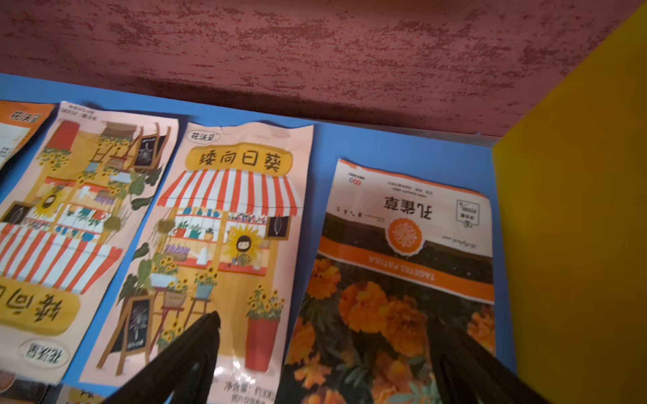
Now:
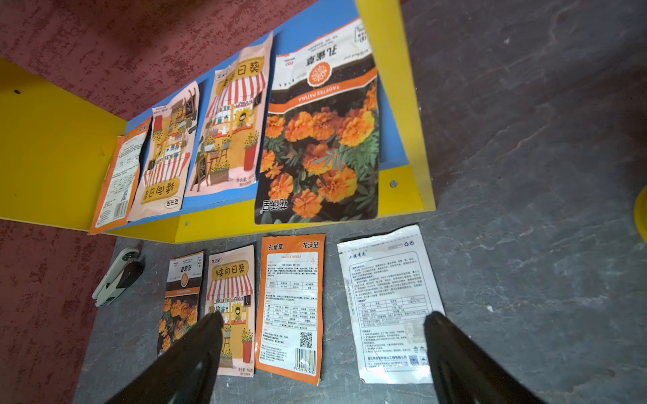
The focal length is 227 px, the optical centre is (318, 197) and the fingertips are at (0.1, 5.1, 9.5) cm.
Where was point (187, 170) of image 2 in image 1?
[103, 290]
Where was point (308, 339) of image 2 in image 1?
out of view
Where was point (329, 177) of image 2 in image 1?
out of view
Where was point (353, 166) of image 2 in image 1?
out of view
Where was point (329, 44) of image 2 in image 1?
[421, 199]
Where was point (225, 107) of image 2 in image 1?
[209, 212]
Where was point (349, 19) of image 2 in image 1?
[444, 181]
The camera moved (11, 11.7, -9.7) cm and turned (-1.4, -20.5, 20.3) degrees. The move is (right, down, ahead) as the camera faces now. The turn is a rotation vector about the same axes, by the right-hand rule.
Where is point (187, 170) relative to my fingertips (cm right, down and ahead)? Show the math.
In image 1: (103, 290)
Lens distortion: small
Without the rotation = (103, 290) rotated by (1.4, 20.5, -20.3) degrees = (254, 309)
Disparity in y = 309 − 170 = 139 px
Pixels from centre = 309 − 197 = 112 px
Depth = (focal length × move down − pixels from centre × move ahead) ÷ disparity = (227 × 11.7 − 112 × (-9.7)) ÷ 139 = (2655.9 − (-1086.4)) ÷ 139 = 3742.3 ÷ 139 = 26.9 cm
Right of the camera ≈ -15.6 cm
Down from the camera ≈ -3.1 cm
From the fingertips = (right, down, depth) − fingertips = (-15.6, -3.1, 26.9) − (0.1, 5.1, 9.5) = (-15.7, -8.2, 17.4) cm
Between the fingers? no
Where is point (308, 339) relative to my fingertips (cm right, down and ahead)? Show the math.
In image 1: out of view, so can't triangulate
Depth ≈ 29.3 cm
Right of the camera ≈ -1.4 cm
Down from the camera ≈ 17.1 cm
From the fingertips = (right, down, depth) − fingertips = (-1.4, 17.1, 29.3) − (0.1, 5.1, 9.5) = (-1.5, 12.0, 19.8) cm
Between the fingers? no
